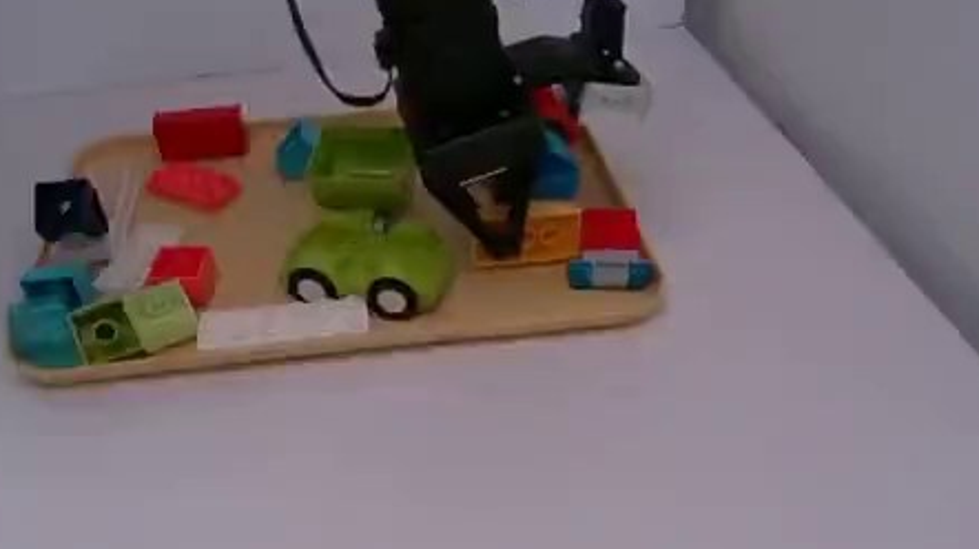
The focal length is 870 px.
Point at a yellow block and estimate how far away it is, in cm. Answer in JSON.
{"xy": [552, 222], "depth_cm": 52.6}
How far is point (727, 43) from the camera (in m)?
0.75
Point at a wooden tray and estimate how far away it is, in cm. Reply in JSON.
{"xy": [495, 304], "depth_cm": 50.7}
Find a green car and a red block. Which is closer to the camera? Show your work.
Green car: pixel (395, 264), depth ≈ 49.3 cm
Red block: pixel (198, 133), depth ≈ 63.1 cm
Compare the depths: 49.3 < 63.1
Closer: green car
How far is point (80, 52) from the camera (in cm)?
73.2
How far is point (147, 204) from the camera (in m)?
0.60
